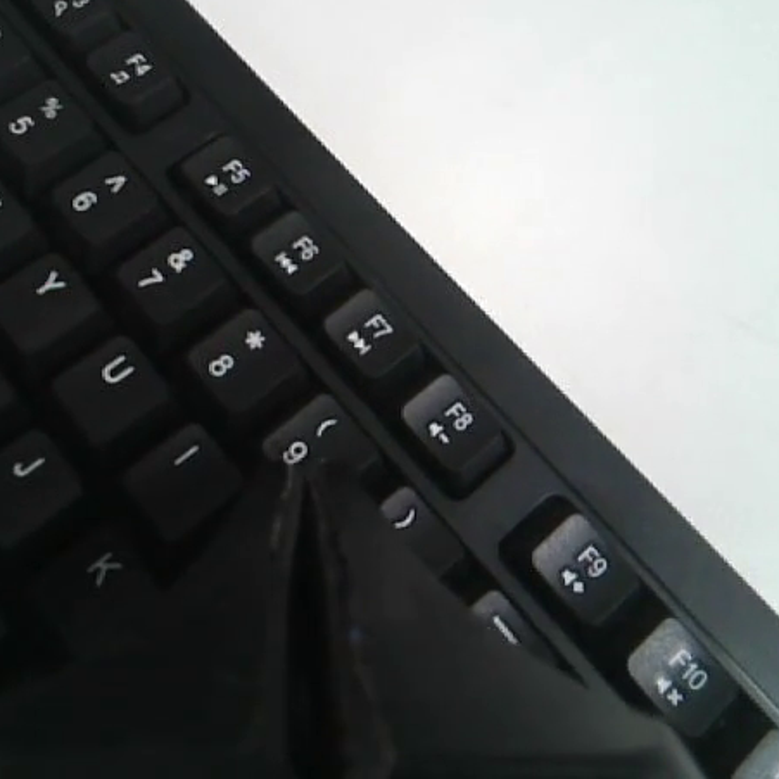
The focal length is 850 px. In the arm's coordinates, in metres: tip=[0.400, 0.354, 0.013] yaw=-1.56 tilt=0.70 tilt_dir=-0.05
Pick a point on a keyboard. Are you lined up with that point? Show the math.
Keyboard: pixel (2, 296)
Where the gripper would land, going straight down: (298, 572)
Error right in the picture: about -0.049 m
Error up in the picture: about 0.044 m
Picture right, in the arm's axes = (cos(yaw), sin(yaw)) = (cos(-1.56), sin(-1.56)) = (0.011, -1.000)
Picture up, in the arm's axes = (-sin(yaw), cos(yaw)) = (1.000, 0.011)
Move = error right * picture right + error up * picture up = -0.049 * (0.011, -1.000) + 0.044 * (1.000, 0.011) = (0.043, 0.049) m
New position = tip + move = (0.400, 0.354) + (0.043, 0.049) = (0.443, 0.403) m
Distance to move = sqrt(0.043^2 + 0.049^2) = 0.065 m
Lined up (within 0.02 m)? 0.065 >= 0.02, so no
